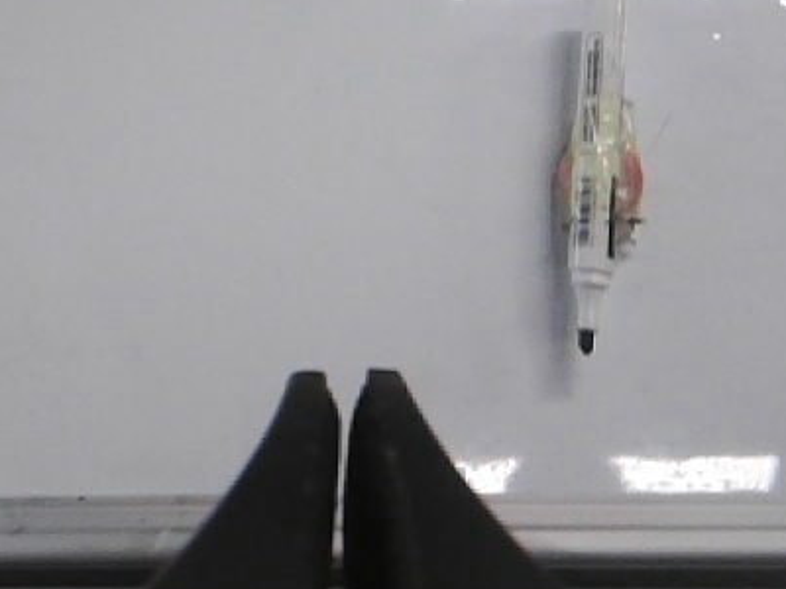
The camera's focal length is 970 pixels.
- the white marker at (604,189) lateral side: right
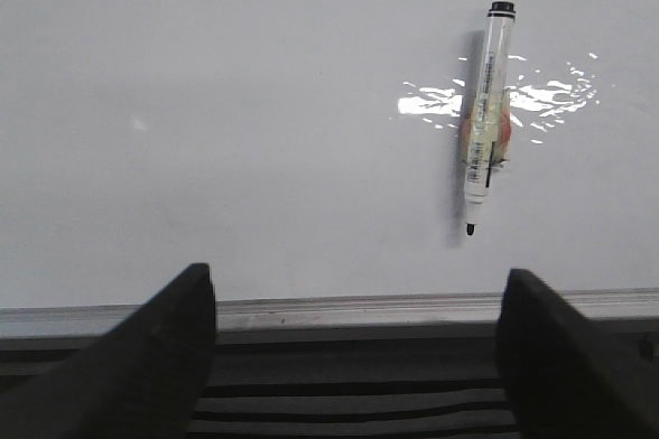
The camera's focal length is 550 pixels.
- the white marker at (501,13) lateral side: right
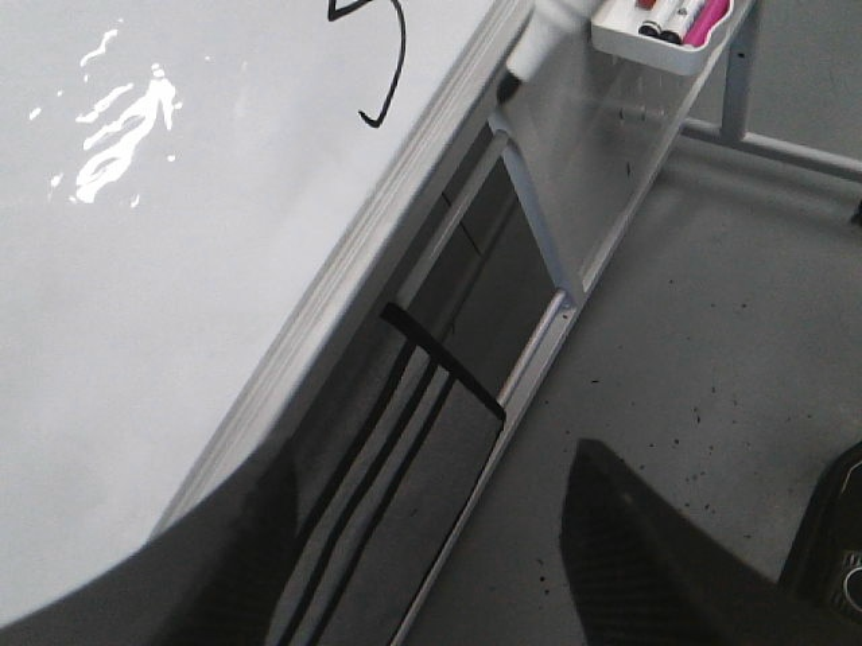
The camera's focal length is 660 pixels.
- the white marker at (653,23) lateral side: right
